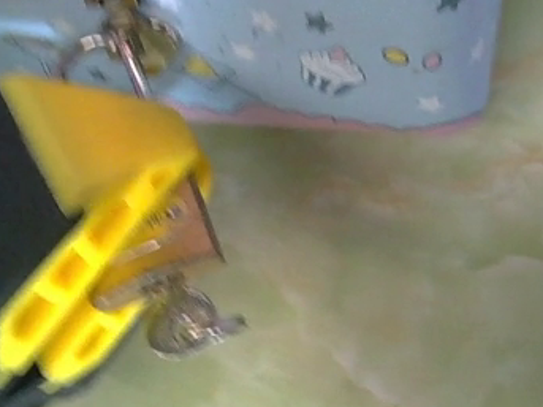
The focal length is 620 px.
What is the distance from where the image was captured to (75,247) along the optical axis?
117 millimetres

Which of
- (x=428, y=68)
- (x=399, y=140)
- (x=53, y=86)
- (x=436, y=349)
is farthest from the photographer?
(x=399, y=140)

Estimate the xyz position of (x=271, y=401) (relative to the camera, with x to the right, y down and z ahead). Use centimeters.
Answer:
(0.0, 6.2, 19.1)

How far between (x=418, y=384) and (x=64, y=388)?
9.8cm

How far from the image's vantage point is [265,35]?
0.14 meters

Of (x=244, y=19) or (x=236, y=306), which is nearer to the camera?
(x=244, y=19)

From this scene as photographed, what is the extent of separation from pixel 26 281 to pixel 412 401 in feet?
0.38

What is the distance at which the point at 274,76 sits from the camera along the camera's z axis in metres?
0.16

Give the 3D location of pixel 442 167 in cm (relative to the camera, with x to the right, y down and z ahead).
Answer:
(5.3, -1.1, 19.2)

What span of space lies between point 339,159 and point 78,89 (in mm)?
100

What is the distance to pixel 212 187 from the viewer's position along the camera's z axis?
0.22 metres

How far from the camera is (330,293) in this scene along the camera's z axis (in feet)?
0.64

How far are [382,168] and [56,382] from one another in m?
0.12

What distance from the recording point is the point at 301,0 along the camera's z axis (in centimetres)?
12.9

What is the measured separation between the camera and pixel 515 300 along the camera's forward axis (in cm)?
17.5

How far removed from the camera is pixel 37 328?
122 millimetres

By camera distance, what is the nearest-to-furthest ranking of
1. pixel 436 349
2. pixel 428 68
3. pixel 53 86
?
pixel 53 86
pixel 428 68
pixel 436 349

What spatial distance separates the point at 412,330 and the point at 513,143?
0.210ft

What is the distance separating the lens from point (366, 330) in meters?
0.19

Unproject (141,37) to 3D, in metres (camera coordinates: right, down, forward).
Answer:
(-0.033, -0.042, 0.154)

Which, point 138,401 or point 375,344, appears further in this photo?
point 138,401

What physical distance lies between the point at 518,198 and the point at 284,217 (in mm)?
73
